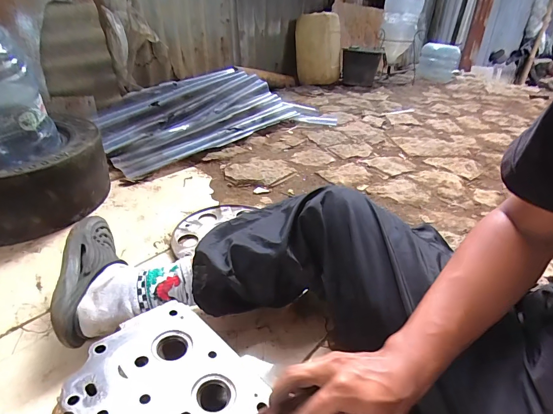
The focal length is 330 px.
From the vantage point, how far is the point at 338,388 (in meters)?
0.328

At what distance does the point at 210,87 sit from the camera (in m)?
1.396

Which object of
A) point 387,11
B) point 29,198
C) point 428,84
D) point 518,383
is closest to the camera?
point 518,383

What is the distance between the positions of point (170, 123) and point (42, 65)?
0.419 meters

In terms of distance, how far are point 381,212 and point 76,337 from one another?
1.746 feet

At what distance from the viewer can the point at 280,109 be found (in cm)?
148.5

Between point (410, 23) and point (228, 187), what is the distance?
5.579 ft

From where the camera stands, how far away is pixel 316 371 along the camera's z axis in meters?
0.344

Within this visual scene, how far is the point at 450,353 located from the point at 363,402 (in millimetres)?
119

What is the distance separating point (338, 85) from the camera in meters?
2.074

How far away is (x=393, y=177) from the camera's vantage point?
1111mm

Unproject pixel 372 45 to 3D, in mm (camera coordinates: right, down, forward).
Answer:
(691, -1170, 2394)

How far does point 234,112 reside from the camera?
1.382 metres

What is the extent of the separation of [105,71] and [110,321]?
0.915 meters

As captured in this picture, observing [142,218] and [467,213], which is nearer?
[142,218]

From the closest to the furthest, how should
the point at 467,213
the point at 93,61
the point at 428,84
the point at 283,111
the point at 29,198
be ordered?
the point at 29,198, the point at 467,213, the point at 93,61, the point at 283,111, the point at 428,84

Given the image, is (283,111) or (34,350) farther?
(283,111)

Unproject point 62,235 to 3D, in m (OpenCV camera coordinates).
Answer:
(-0.509, 0.069, 0.788)

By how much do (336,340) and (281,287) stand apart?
0.140 meters

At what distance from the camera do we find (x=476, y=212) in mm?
944

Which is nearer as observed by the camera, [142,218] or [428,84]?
[142,218]

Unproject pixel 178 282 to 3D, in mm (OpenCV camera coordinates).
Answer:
(-164, 127, 556)

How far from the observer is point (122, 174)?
3.353 feet
